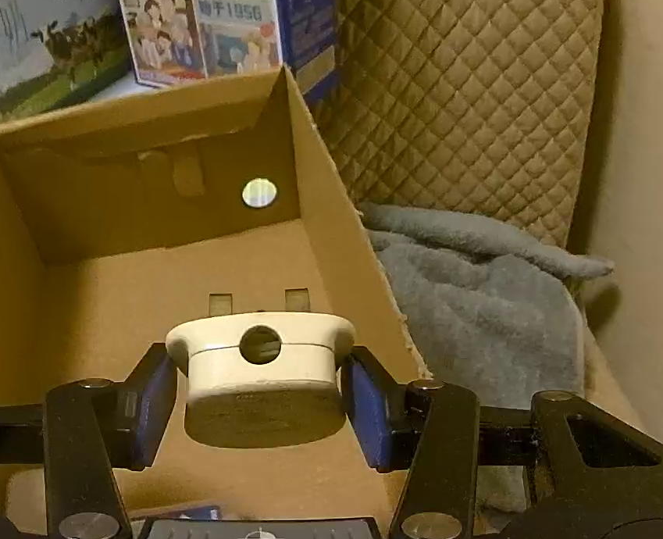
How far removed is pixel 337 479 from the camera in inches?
11.75

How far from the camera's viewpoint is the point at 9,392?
1.023 ft

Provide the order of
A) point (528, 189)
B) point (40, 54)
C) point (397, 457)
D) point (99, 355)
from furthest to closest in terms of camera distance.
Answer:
point (528, 189)
point (40, 54)
point (99, 355)
point (397, 457)

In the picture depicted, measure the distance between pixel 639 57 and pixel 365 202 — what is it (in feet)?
1.410

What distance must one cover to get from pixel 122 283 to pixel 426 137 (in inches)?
17.55

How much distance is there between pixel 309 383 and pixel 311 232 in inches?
11.44

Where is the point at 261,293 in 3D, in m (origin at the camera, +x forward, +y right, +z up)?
(0.399, -0.048, -0.016)

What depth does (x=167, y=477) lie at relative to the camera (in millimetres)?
299

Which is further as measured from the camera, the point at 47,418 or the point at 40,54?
the point at 40,54

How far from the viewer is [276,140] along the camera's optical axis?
39.7 cm

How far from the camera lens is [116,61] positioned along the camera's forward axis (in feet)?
2.102

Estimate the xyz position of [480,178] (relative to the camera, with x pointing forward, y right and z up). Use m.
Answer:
(0.756, 0.200, 0.118)

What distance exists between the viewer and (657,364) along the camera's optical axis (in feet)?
2.468

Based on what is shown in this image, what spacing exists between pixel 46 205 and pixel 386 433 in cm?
36.2

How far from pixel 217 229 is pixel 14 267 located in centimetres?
15.3

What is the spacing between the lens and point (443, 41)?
2.095 feet

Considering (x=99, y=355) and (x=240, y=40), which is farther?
(x=240, y=40)

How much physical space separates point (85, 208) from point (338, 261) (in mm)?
199

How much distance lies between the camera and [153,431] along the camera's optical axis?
0.103 m

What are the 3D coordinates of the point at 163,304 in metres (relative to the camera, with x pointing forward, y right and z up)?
(0.393, -0.115, -0.025)

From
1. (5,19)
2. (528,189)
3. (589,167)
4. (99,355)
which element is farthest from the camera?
(589,167)

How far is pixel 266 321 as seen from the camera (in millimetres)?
123

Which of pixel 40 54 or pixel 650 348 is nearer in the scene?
pixel 40 54
